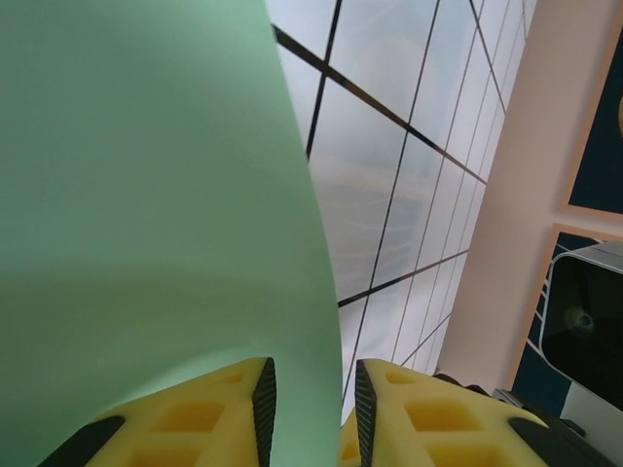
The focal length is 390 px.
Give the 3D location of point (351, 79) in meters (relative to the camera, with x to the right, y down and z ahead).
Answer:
(0.017, -0.062, 0.153)

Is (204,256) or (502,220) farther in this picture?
(502,220)

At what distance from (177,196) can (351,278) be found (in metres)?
0.130

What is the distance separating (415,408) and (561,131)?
633mm

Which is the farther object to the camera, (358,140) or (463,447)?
(358,140)

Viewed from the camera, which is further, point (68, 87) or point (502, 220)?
point (502, 220)

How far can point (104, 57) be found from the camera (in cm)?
7.2

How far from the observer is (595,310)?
0.115m

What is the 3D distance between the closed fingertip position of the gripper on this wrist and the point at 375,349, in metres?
0.202

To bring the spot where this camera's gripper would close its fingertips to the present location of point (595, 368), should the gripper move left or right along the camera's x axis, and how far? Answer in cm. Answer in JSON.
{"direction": "right", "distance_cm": 8.7}

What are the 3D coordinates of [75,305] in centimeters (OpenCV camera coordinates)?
(-4.9, 1.5, 8.0)

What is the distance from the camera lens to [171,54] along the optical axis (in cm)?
8.4

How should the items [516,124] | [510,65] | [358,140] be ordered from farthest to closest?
1. [516,124]
2. [510,65]
3. [358,140]

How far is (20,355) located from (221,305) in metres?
0.055

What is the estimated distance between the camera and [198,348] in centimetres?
11.5

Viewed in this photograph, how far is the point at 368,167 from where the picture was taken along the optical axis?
18.8 centimetres

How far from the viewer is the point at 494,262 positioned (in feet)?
1.987

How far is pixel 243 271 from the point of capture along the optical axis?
4.96 inches

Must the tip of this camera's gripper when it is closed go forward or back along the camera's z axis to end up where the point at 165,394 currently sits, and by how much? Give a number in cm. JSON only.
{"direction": "back", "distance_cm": 2.2}

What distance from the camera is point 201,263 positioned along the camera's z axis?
0.108 m

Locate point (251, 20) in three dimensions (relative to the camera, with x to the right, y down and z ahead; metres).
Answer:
(-0.015, -0.057, 0.101)

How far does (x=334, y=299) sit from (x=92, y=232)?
5.24 inches

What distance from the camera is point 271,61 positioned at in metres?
0.111

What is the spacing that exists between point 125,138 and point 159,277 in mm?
35

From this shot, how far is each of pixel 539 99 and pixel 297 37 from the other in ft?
1.933

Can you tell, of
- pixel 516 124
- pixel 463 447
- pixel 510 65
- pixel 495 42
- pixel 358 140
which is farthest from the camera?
pixel 516 124

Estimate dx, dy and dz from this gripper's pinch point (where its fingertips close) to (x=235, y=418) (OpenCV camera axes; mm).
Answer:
(-14, -4, -31)
